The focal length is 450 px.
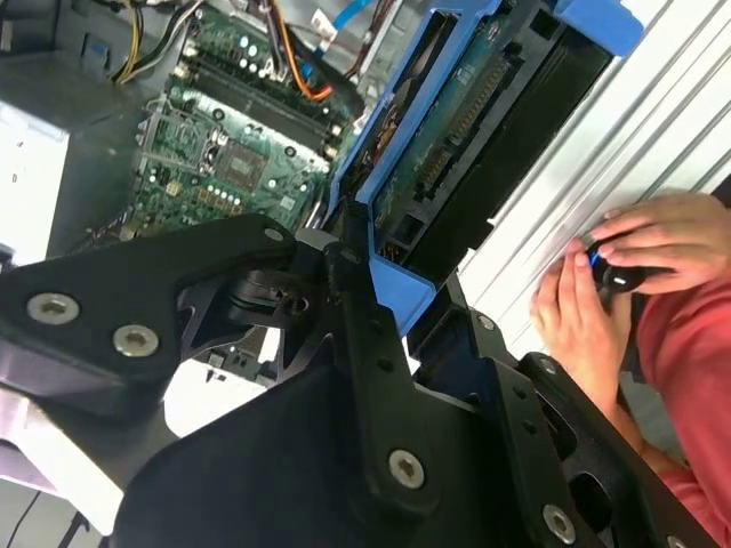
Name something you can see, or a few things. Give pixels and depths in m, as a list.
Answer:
- disk (457, 137): 0.121 m

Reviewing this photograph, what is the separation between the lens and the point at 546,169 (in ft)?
1.553

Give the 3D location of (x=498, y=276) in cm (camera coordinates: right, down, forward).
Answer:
(16.1, 0.8, 54.0)

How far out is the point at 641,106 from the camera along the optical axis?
43.9cm

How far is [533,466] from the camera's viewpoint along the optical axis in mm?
79

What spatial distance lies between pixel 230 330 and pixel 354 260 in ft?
0.117

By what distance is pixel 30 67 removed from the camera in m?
0.348

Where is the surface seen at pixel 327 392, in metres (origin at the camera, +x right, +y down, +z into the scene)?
(-0.007, 0.022, 0.083)

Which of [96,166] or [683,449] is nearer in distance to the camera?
[96,166]

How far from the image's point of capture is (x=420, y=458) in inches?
2.73

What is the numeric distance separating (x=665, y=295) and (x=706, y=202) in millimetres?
347

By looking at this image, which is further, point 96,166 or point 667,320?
point 667,320

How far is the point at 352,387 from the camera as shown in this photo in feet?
0.252

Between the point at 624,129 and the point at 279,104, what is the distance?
0.341 m

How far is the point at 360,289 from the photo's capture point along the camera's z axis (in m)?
0.107

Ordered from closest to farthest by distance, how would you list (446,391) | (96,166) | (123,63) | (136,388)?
1. (136,388)
2. (446,391)
3. (96,166)
4. (123,63)

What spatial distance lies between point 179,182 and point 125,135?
79mm

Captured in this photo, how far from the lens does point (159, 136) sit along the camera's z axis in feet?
1.459
